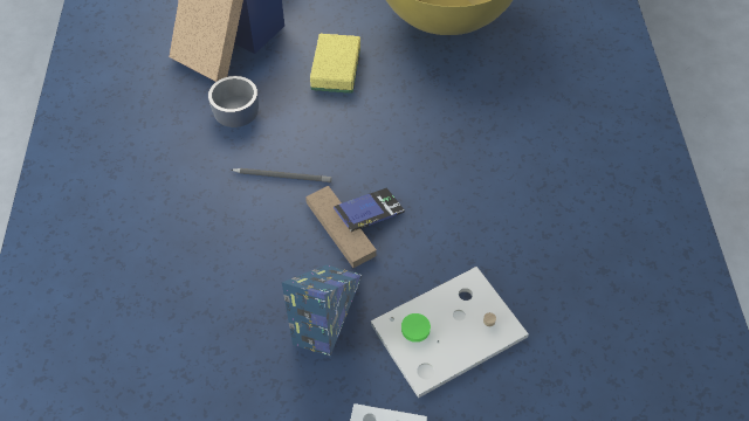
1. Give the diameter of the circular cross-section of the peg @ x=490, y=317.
0.016 metres.
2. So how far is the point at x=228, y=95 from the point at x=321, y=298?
0.482 metres.
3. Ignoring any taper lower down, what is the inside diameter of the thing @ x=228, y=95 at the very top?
0.062 metres.
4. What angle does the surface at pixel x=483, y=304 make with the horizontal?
0°.
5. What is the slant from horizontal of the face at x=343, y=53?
0°.
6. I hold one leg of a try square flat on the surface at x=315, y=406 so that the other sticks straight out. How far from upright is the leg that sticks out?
0°.
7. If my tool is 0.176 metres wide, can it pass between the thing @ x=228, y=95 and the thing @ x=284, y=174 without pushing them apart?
No.
